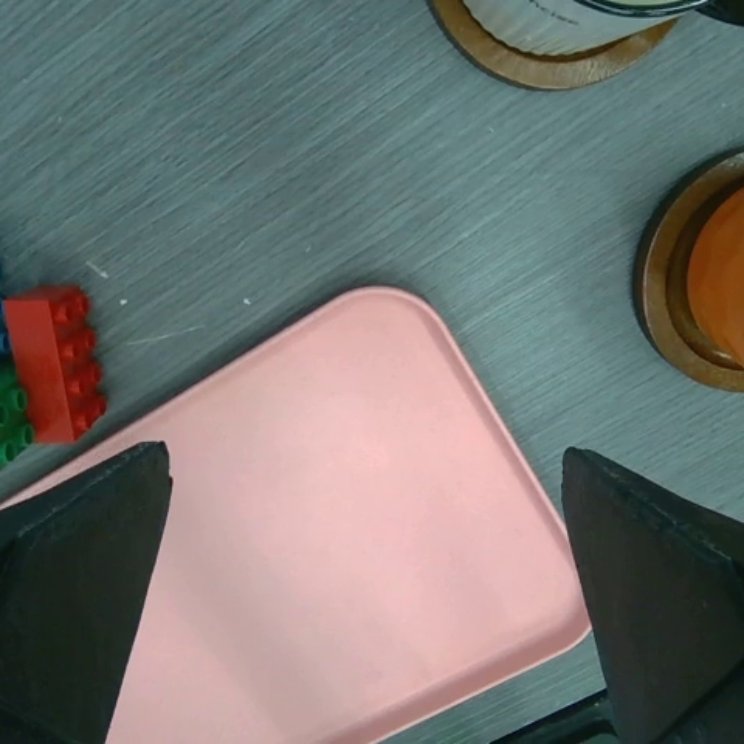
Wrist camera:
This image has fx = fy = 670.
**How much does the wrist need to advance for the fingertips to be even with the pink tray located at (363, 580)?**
approximately 6.0 cm

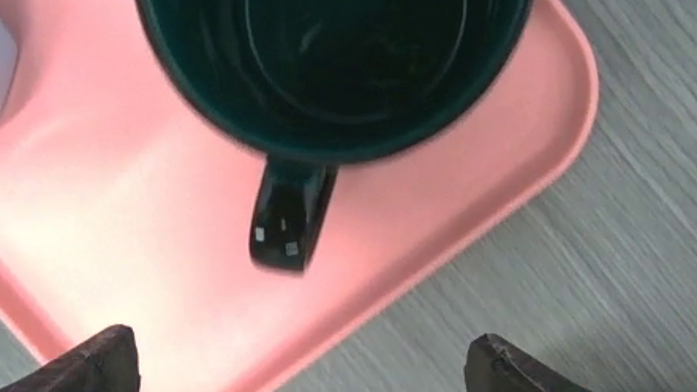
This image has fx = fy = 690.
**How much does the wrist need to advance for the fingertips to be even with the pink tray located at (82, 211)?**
approximately 10.0 cm

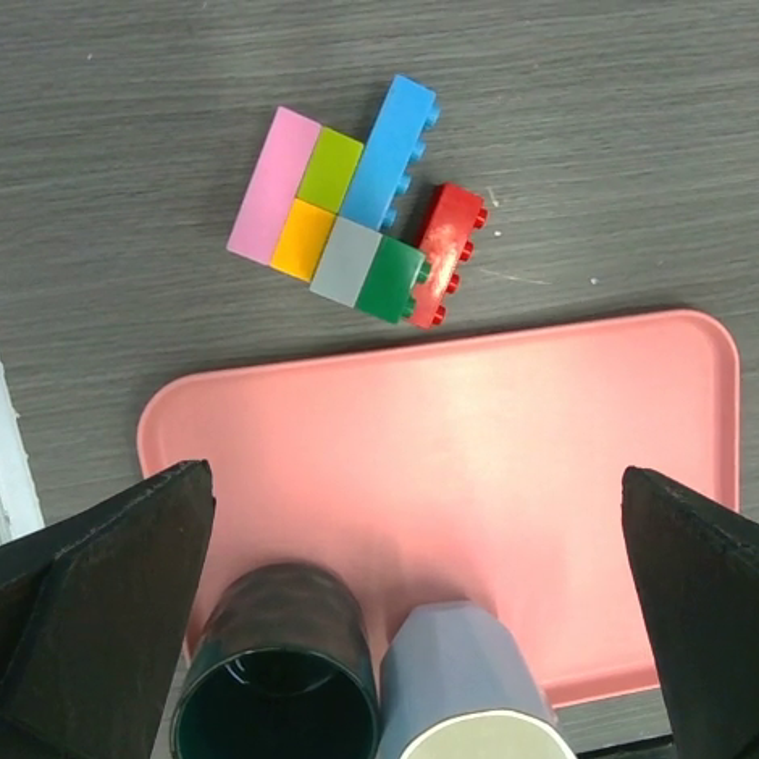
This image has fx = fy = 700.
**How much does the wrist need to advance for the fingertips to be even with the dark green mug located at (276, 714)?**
approximately 2.1 cm

